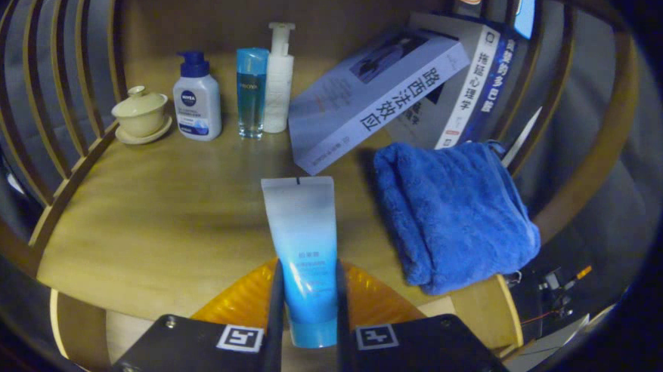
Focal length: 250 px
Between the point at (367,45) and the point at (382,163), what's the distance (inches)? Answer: 9.0 inches.
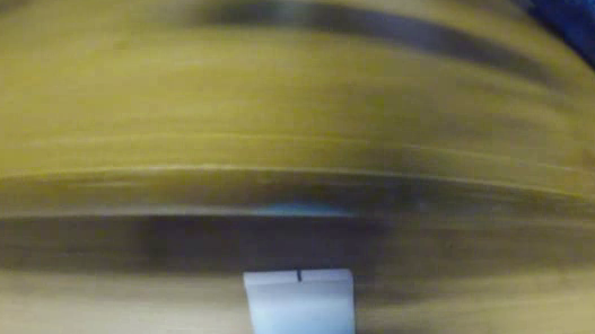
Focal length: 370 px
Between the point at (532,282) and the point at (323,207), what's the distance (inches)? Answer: 6.9 inches.
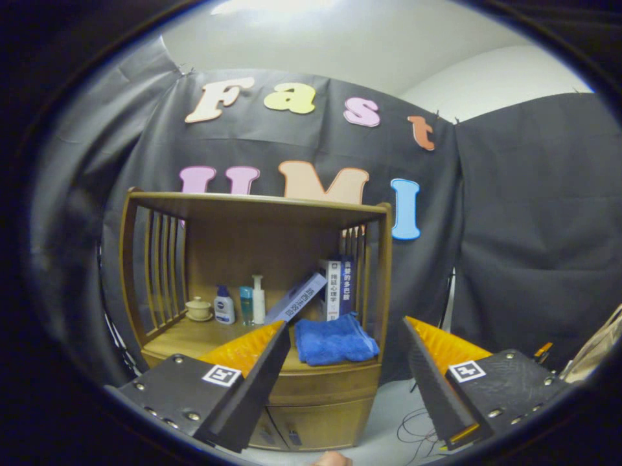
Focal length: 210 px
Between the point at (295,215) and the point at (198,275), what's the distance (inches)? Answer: 17.3 inches.
